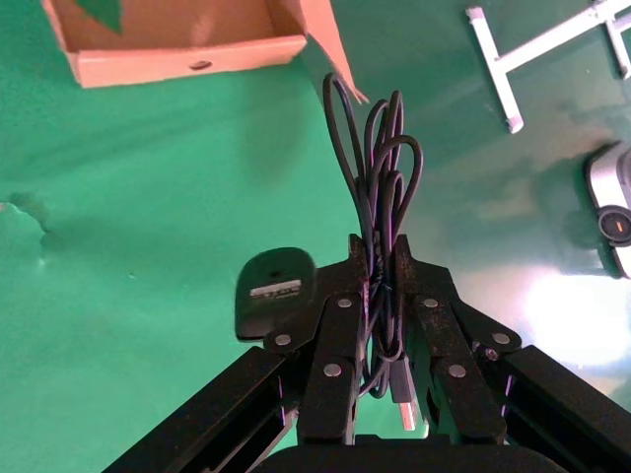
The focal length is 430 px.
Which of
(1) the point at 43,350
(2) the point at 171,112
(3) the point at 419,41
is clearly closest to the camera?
(1) the point at 43,350

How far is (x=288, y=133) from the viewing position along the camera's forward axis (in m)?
0.41

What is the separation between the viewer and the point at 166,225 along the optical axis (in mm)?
352

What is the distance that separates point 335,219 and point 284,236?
56mm

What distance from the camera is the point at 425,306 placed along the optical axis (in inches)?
4.25

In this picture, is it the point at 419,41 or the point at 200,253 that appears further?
the point at 419,41

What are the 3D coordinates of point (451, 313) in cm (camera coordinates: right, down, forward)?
(3.4, 1.9, 10.5)

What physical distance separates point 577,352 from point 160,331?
62.8 cm

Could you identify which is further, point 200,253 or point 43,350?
point 200,253

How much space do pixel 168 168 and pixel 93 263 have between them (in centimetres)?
9.2

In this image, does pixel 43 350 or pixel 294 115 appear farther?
pixel 294 115

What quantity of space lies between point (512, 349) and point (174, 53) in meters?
0.32

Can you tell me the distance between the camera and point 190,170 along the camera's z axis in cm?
36.4

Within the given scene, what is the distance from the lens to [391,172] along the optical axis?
14.6cm

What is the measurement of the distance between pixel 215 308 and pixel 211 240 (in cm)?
5.7

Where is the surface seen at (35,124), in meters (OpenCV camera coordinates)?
(-0.197, -0.079, 0.320)

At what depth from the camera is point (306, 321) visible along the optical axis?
10.8 cm

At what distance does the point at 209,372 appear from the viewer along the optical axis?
35.8cm

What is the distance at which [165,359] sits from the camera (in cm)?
34.4

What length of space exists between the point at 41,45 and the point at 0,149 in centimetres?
8.2

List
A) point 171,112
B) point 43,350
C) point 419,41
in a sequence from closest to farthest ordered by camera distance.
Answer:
point 43,350 < point 171,112 < point 419,41

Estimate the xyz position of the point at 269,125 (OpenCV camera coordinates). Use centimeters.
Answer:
(-4.1, -10.1, 39.7)

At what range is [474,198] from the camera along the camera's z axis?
567 millimetres
